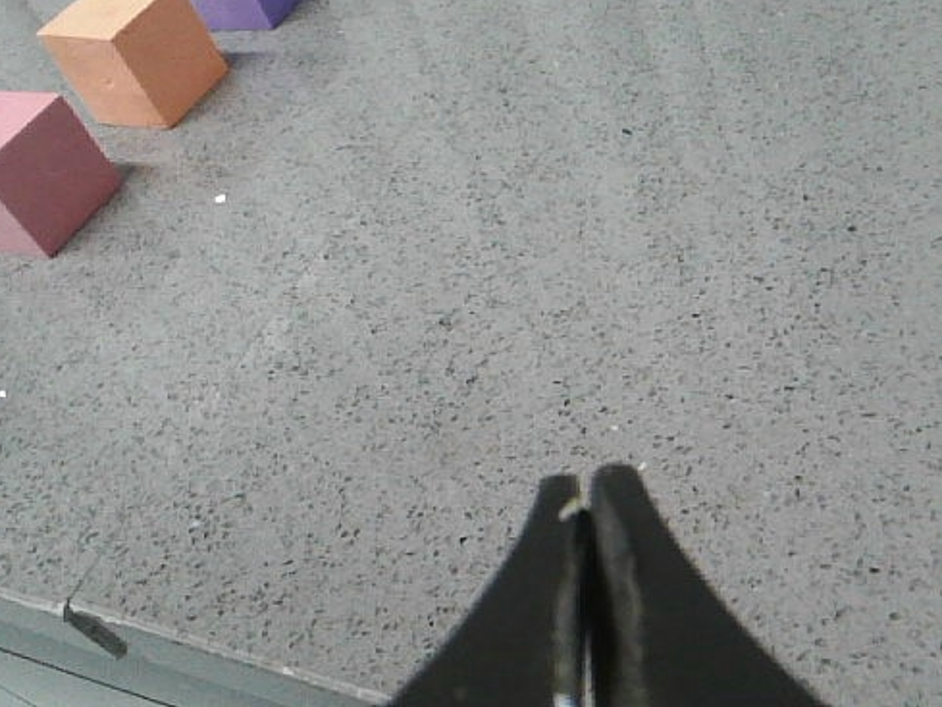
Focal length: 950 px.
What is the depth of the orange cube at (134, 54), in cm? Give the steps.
True size ~ 8.0 cm
Edge pixels: (78, 92), (195, 14)
Size in the image = sqrt((195 - 78)**2 + (92 - 14)**2) = 141 px
Distance from the camera = focal length * true size / size in the image = 950 * 8.0 / 141 = 53.9 cm
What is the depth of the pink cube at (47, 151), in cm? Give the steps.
True size ~ 8.1 cm
Edge pixels: (47, 93), (47, 255)
Size in the image = 255 - 93 = 162 px
Distance from the camera = focal length * true size / size in the image = 950 * 8.1 / 162 = 47.5 cm
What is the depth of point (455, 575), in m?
0.311
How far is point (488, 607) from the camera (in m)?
0.082
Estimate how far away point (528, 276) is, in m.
0.401
